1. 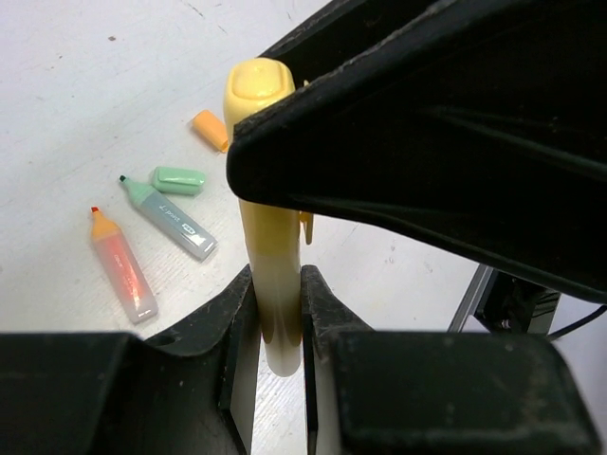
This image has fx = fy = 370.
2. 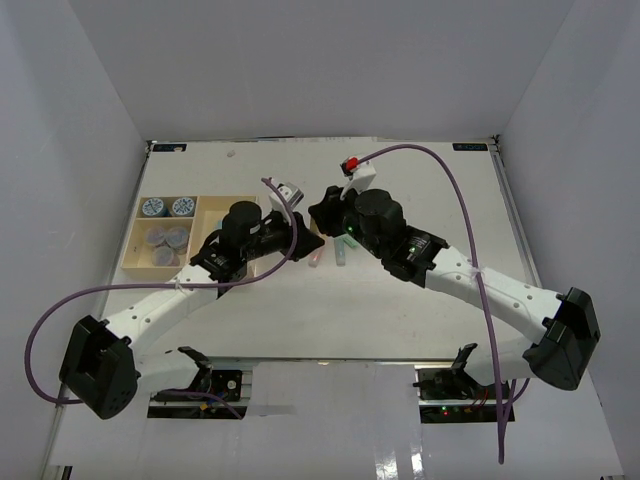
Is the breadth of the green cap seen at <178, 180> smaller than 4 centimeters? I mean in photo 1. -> Yes.
